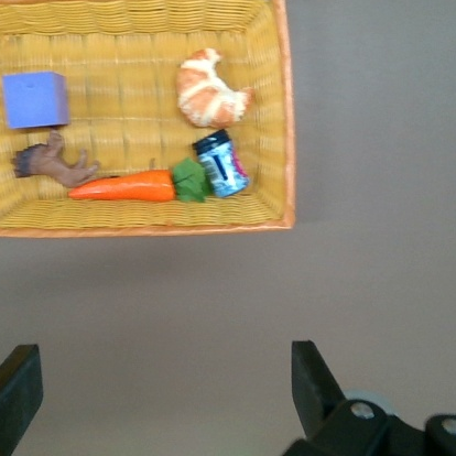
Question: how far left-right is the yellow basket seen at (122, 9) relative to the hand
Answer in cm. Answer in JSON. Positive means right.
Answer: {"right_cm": -7.2}

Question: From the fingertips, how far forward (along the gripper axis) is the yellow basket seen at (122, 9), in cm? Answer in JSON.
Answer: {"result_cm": 36.1}

